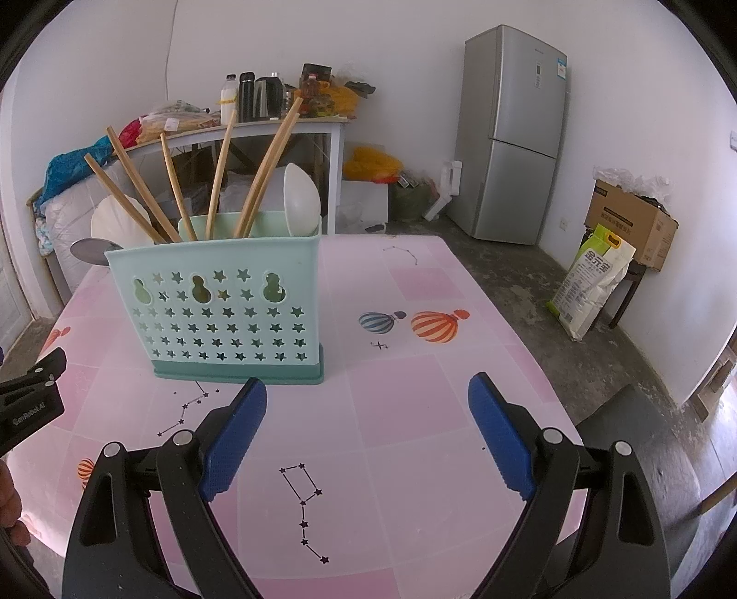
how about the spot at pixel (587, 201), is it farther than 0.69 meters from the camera Yes
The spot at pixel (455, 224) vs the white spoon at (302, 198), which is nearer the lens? The white spoon at (302, 198)
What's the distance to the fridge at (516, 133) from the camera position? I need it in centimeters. 140.6 centimeters
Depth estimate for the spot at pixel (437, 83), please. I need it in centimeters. 165.9 centimeters
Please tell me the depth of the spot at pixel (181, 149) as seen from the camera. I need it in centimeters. 143.7 centimeters
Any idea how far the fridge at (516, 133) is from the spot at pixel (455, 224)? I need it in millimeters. 900 millimeters
